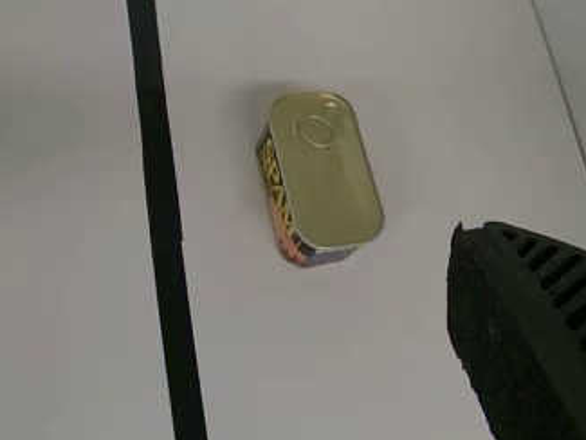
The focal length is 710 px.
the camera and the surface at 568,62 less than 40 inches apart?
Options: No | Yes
Yes
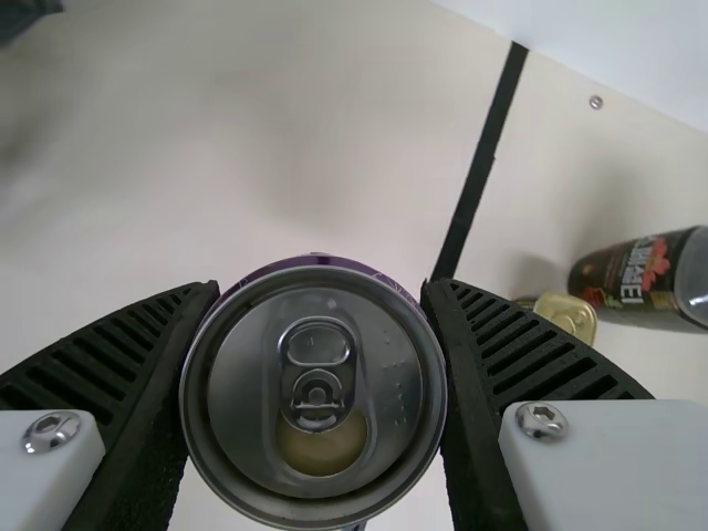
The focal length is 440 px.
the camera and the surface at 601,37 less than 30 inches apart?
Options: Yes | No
Yes
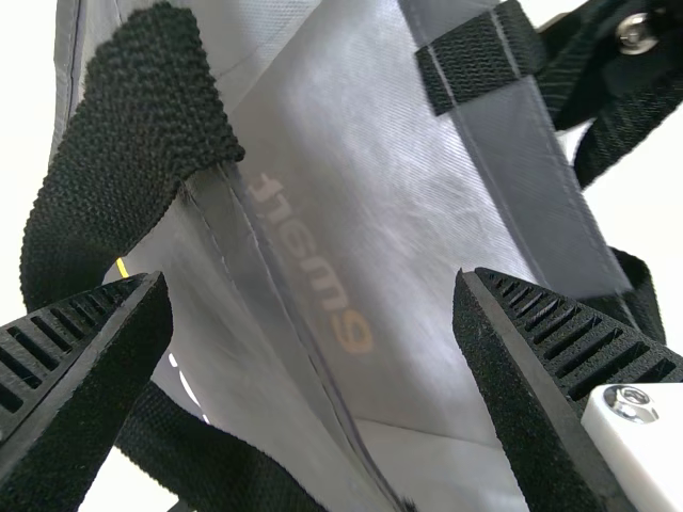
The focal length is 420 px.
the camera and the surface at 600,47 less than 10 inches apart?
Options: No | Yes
Yes
